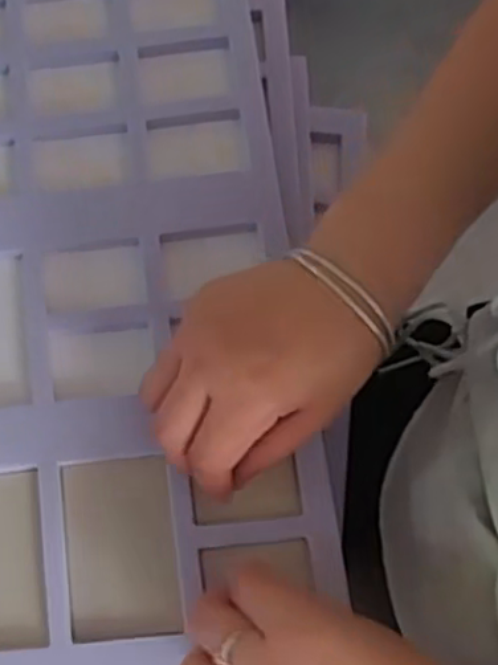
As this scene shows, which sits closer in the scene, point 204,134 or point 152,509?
point 152,509

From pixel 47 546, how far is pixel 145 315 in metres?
0.13

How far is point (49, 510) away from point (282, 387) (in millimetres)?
145

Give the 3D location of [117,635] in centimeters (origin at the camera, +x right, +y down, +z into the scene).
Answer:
(-6.3, 14.6, 36.7)

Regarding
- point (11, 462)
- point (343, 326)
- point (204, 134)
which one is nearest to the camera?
point (343, 326)

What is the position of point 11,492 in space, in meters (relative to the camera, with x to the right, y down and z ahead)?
(-0.121, 0.081, 0.391)

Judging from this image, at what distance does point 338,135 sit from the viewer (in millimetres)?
551

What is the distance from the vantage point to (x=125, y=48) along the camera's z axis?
49.8cm

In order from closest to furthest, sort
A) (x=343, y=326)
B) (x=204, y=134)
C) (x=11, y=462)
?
(x=343, y=326) → (x=11, y=462) → (x=204, y=134)

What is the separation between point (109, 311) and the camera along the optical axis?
0.43 meters

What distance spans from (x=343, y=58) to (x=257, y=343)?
1.28 m

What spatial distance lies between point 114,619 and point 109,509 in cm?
5.5

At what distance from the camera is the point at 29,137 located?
47.1 centimetres

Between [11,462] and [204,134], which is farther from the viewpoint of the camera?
[204,134]

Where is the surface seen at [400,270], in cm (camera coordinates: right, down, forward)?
(6.2, -2.4, 36.3)

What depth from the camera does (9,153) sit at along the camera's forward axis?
46.8 cm

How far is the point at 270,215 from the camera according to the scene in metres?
0.46

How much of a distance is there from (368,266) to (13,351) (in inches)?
7.40

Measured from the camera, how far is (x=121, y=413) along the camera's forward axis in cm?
40.9

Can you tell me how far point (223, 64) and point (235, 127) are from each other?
0.04m

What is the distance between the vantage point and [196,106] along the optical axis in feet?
1.60

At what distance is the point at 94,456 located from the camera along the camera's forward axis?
0.40 metres
